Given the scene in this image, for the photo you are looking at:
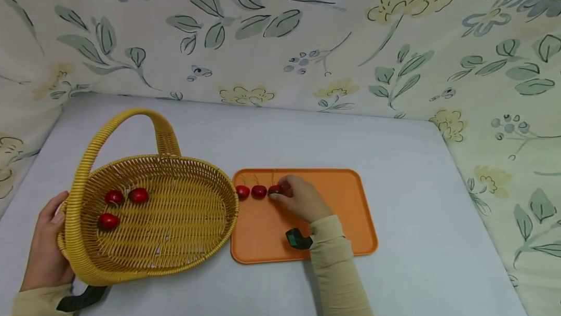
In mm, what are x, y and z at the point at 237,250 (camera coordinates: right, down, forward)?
(-80, 194, 459)

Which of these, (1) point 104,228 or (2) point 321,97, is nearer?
(1) point 104,228

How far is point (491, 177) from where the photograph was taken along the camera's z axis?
1.818 feet

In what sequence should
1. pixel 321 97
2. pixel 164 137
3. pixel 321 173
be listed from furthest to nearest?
pixel 321 97 > pixel 321 173 > pixel 164 137

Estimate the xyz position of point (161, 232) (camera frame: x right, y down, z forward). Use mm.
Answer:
(-223, 155, 459)

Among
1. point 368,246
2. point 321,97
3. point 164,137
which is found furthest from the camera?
point 321,97

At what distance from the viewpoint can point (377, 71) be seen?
0.55m

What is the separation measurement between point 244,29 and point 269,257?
0.46 m

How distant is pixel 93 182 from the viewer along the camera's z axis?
43.6cm

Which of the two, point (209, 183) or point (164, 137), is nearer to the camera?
point (164, 137)

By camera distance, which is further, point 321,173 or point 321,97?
point 321,97

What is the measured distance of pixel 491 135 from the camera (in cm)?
57.8

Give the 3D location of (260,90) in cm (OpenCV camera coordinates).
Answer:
(-4.9, -18.2, 59.0)

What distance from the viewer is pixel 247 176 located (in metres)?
0.54

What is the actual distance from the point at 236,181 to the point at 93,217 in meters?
0.26

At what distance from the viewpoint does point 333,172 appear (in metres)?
0.58

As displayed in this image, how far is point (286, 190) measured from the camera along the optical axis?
0.52m

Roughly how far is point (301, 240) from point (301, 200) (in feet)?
0.26

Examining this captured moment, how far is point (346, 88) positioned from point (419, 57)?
0.17 m

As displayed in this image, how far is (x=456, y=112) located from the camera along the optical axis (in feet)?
2.24

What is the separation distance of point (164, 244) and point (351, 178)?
1.382ft

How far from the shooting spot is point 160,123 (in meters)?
0.39

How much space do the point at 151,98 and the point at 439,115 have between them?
83.0 centimetres
